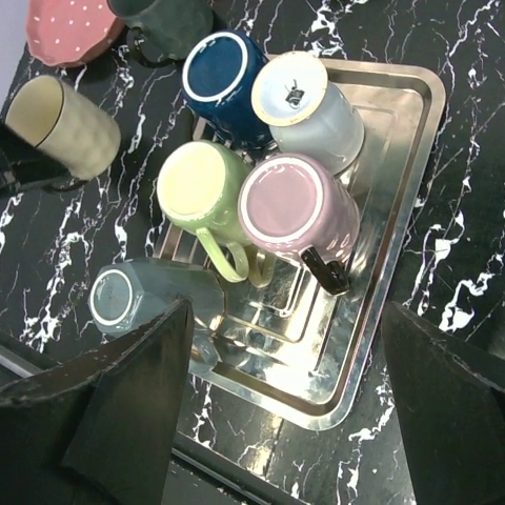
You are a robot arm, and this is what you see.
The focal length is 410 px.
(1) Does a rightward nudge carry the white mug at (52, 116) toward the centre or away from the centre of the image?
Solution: Toward the centre.
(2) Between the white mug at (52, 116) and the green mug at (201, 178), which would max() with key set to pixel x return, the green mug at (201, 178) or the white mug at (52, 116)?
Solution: The green mug.
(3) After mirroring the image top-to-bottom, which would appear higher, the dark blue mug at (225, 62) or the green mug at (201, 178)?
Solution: The green mug.
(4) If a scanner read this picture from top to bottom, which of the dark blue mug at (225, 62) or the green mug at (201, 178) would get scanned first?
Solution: The dark blue mug.
